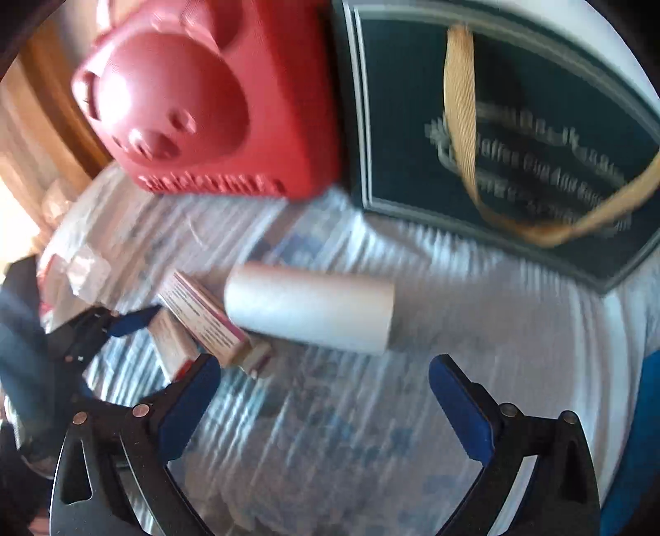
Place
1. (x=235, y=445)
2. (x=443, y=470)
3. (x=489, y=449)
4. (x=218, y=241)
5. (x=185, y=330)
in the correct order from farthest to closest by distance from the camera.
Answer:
(x=218, y=241) > (x=185, y=330) > (x=235, y=445) > (x=443, y=470) > (x=489, y=449)

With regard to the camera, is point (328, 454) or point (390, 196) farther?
point (390, 196)

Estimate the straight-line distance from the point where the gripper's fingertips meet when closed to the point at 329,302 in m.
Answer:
0.03

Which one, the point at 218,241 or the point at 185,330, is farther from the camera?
the point at 218,241

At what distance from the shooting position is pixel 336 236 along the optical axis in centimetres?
20.1

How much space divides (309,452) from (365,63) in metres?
0.22

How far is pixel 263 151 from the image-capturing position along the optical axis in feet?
0.49

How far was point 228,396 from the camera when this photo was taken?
0.15m

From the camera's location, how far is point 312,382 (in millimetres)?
153

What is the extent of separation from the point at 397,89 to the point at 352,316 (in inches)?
4.73

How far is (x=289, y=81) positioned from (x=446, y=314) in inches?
6.80

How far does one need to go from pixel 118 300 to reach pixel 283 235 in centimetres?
19.9

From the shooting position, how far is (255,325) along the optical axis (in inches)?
5.73

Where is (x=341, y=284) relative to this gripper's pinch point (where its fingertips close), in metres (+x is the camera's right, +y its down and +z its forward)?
(0.008, -0.034, 0.005)

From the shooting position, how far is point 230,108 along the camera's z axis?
0.378ft

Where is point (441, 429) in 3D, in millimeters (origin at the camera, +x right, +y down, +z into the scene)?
(72, 92, 126)

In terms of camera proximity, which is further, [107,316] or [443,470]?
[107,316]

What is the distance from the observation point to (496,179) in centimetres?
11.7

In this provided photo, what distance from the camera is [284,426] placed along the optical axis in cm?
14.2

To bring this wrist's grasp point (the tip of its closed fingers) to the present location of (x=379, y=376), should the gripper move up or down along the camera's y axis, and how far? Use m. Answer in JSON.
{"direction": "down", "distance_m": 0.024}

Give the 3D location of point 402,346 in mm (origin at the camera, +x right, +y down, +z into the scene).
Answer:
(50, 42, 155)

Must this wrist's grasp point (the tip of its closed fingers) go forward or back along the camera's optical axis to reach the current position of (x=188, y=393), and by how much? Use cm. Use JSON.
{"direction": "back", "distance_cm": 5.2}

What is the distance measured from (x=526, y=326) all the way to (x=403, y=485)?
139mm

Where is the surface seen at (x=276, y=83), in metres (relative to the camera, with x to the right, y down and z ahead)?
(-0.025, -0.102, 0.102)

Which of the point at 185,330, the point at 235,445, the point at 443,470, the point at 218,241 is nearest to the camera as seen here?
the point at 443,470

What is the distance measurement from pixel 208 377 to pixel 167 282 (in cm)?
13.1

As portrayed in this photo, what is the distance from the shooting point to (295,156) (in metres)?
0.15
